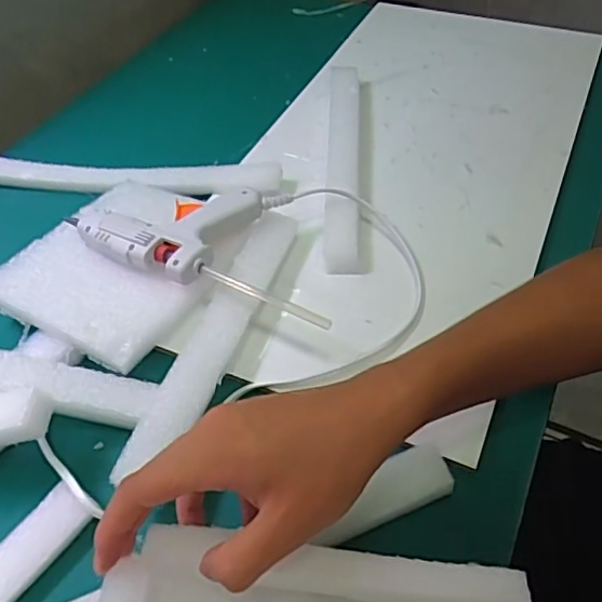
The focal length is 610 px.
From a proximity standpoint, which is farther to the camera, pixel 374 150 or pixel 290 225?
pixel 374 150

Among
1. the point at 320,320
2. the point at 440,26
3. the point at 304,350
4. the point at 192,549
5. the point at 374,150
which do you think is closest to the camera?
the point at 192,549

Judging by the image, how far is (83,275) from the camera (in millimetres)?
488

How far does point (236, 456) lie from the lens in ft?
0.946

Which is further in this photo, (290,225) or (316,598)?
(290,225)

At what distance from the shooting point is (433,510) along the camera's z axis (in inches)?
15.06

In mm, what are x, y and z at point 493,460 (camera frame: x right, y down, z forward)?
(121, 100, 386)

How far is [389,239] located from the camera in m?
0.524

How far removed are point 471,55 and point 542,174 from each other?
0.225 m

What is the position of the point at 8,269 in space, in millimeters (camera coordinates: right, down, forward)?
(-233, -26, 498)

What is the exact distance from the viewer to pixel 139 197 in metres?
0.555

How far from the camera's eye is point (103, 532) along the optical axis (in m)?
0.296

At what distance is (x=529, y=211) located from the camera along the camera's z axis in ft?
1.734

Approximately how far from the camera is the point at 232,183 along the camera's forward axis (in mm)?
582

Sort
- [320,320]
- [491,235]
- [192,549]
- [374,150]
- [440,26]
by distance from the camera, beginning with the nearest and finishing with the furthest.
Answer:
[192,549]
[320,320]
[491,235]
[374,150]
[440,26]

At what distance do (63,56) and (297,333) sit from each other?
64.1 centimetres

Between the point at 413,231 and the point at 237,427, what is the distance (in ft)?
0.963

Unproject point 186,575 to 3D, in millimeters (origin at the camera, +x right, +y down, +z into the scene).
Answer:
(-55, 132, 310)

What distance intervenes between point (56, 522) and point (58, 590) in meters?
0.037

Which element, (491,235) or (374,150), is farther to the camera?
(374,150)

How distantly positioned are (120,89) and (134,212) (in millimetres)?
325

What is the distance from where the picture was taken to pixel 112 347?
0.436m

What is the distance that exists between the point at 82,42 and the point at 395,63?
1.589 ft
